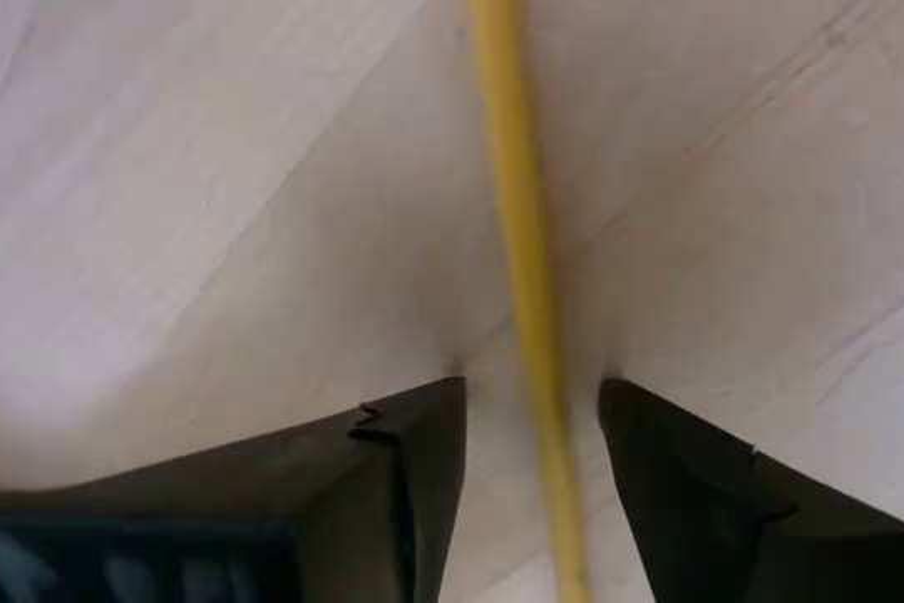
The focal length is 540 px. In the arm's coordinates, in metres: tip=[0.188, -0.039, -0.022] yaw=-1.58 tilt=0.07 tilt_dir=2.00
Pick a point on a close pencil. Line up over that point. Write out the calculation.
Close pencil: at (521, 302)
Spot straight below the gripper: (522, 402)
Gap right in the image ~ 0.000 m
Gap up in the image ~ 0.024 m
Image right, in the arm's axes = (cos(yaw), sin(yaw)) = (cos(-1.58), sin(-1.58)) = (-0.009, -1.000)
Image up, in the arm's axes = (-sin(yaw), cos(yaw)) = (1.000, -0.009)
Move = gap right * image right + gap up * image up = 0.000 * (-0.009, -1.000) + 0.024 * (1.000, -0.009) = (0.024, 0.000) m
New position = tip + move = (0.188, -0.039) + (0.024, 0.000) = (0.212, -0.039) m
Distance to move = sqrt(0.024**2 + 0.000**2) = 0.024 m
Already lined up (within 0.02 m)? 0.024 >= 0.02, so no
